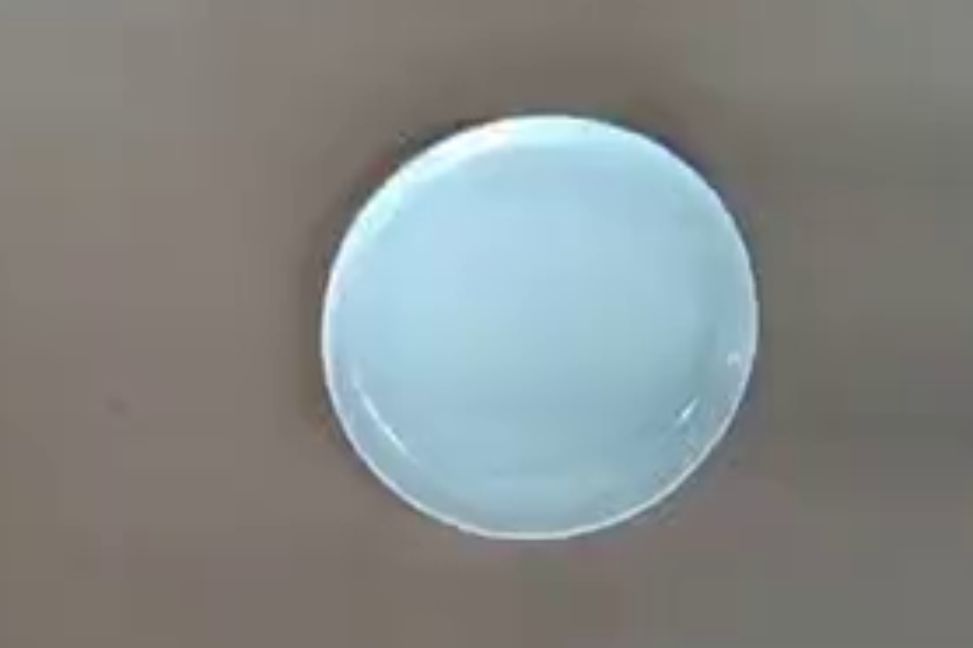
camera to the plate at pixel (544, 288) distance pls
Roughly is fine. about 59 cm
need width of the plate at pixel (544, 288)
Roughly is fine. about 19 cm
